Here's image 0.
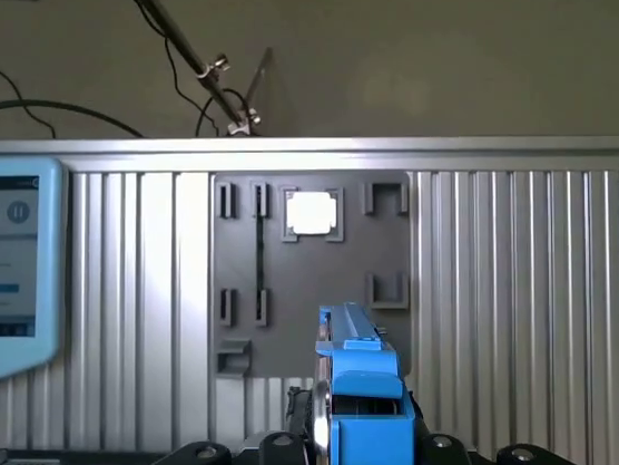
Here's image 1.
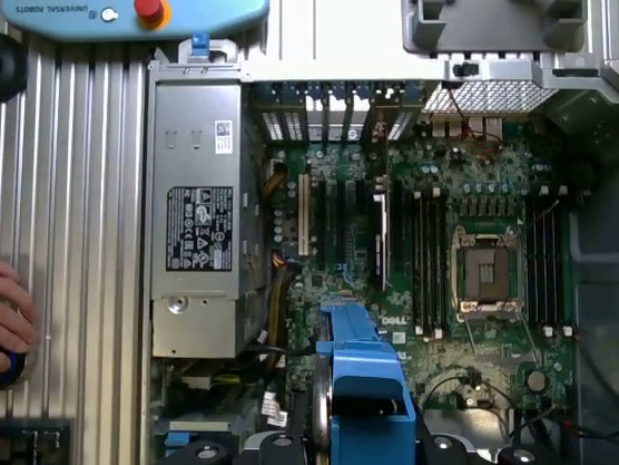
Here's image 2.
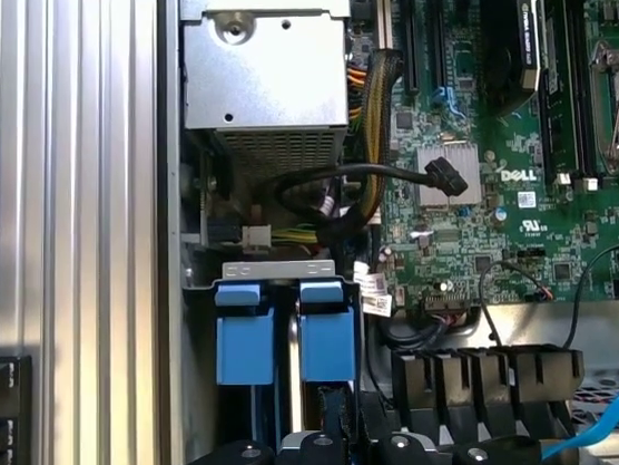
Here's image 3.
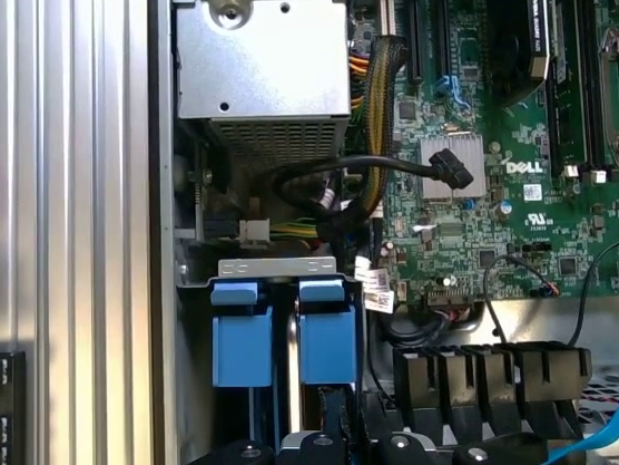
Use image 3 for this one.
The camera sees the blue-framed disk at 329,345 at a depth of 165 millimeters.
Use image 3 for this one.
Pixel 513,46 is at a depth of 265 millimeters.
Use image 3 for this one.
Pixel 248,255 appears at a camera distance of 224 millimeters.
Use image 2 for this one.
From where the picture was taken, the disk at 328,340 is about 172 millimeters away.
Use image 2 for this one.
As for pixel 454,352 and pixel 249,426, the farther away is pixel 454,352.
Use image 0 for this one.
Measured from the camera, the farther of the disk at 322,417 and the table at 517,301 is the table.
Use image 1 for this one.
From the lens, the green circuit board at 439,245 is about 470 millimeters away.
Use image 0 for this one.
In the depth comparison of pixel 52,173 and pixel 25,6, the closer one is pixel 52,173.
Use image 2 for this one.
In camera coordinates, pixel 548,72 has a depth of 317 millimeters.
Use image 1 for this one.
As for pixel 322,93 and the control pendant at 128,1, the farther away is the control pendant at 128,1.
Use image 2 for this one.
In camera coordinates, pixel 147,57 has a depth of 349 millimeters.
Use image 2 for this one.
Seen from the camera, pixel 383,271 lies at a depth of 312 millimeters.
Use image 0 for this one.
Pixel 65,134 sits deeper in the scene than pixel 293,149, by 872 millimeters.
